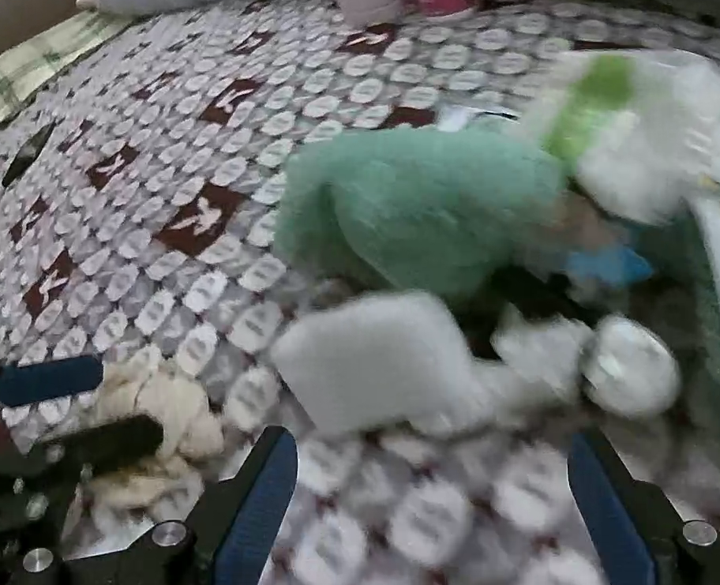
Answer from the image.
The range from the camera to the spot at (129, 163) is 16.2 in.
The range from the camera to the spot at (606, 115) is 5.3 in.
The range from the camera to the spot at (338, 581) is 5.5 in.
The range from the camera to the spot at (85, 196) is 16.0 in.
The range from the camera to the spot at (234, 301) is 9.8 in.
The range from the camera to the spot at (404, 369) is 5.9 in.
